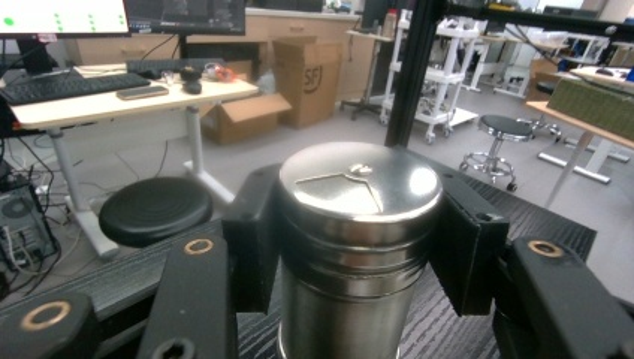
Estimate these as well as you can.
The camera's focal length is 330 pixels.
Input: Depth estimate for the point at (x=237, y=159), please. In feet, please.
Output: 7.0 ft
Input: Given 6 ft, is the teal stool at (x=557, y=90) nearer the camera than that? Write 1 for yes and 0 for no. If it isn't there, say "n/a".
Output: n/a
Input: Does the photo show a flat lid? Write 1 for yes and 0 for no.
Output: 1
Input: Give the pixel coordinates of a round black stool. If it isn't there, say "n/a".
Output: (x=156, y=210)
